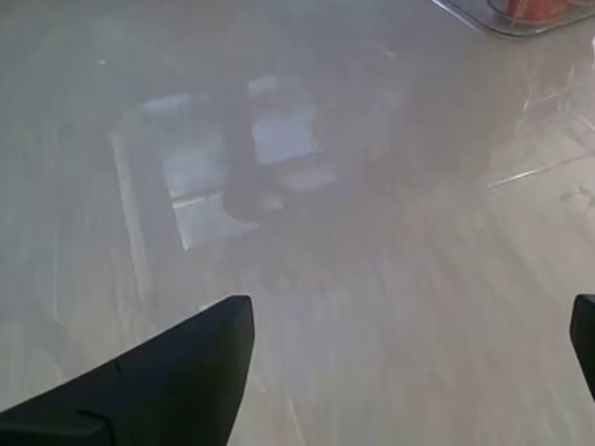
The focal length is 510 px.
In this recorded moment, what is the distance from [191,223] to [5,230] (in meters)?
0.10

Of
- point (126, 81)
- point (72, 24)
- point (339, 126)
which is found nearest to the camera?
point (339, 126)

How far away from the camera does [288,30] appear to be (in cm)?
42.8

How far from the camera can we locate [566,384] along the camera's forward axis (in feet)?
0.69

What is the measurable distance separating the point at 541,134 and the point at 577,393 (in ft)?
0.60

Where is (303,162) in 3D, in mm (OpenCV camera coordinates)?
(5, -38, 319)

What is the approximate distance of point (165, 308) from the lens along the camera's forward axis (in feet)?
0.83

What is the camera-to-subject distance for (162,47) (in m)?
0.42

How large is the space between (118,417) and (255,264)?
0.671 feet

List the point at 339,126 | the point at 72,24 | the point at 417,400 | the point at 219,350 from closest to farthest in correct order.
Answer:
the point at 219,350 < the point at 417,400 < the point at 339,126 < the point at 72,24

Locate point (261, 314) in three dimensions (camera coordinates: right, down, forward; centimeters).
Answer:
(-1.6, 4.4, 24.8)

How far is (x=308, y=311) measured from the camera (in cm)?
24.7

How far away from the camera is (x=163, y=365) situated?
0.08 metres

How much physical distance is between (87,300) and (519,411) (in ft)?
0.68

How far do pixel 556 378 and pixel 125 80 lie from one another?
1.134ft

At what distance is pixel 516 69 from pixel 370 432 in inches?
11.99

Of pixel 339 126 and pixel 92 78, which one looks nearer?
pixel 339 126

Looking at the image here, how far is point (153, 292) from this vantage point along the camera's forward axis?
0.26 m

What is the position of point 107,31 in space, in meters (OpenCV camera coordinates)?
(-0.152, -0.156, 0.438)

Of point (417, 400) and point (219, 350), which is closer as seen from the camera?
point (219, 350)

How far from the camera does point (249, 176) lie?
31.3 centimetres

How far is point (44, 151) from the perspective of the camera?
33.9cm

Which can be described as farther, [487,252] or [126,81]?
[126,81]
